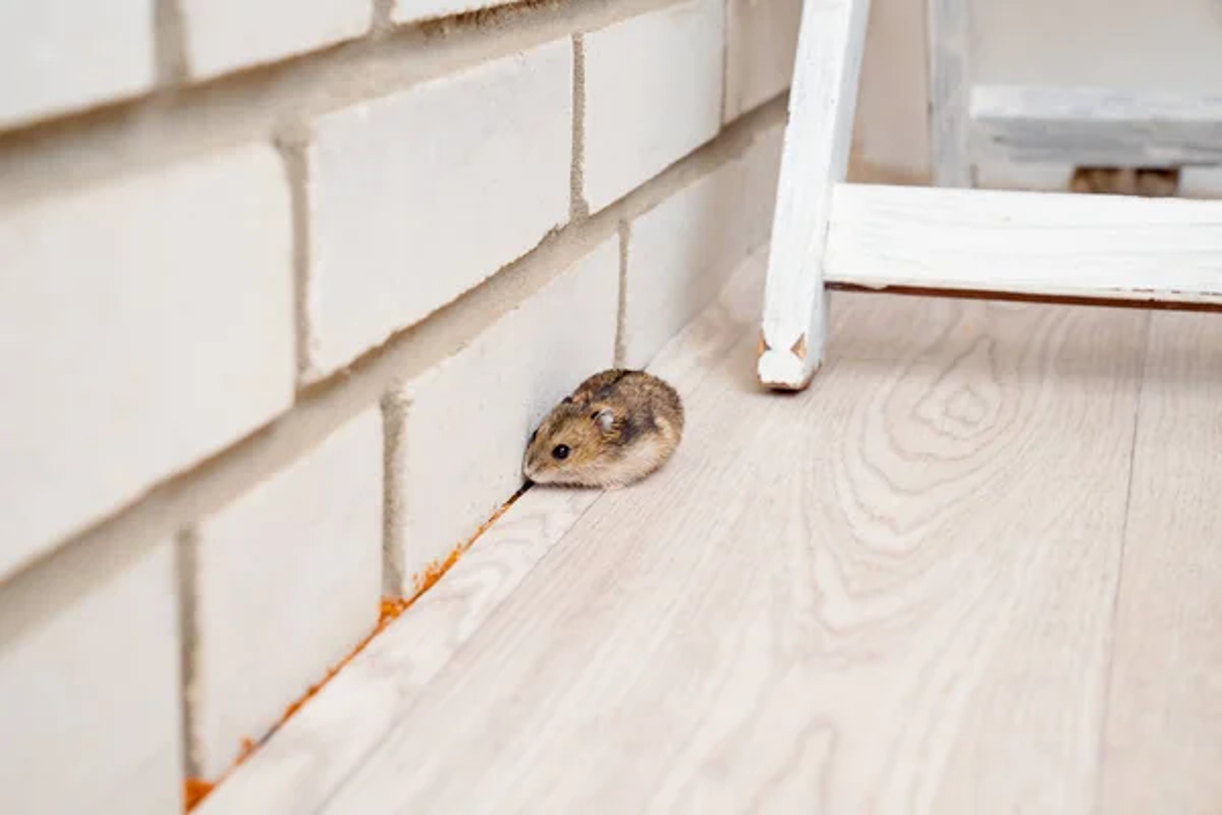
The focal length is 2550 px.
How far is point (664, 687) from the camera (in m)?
0.761
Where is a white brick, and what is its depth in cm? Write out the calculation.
Position in the image: (284, 587)
Endpoints: (202, 771), (373, 408)
Size in the image = sqrt((373 - 202)**2 + (771 - 408)**2) = 401 px
Actual size ~ 11.5 cm
Depth = focal length * actual size / size in the image = 2550 * 11.5 / 401 = 73.1 cm
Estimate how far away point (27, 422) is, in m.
0.609
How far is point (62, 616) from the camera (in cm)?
62.9
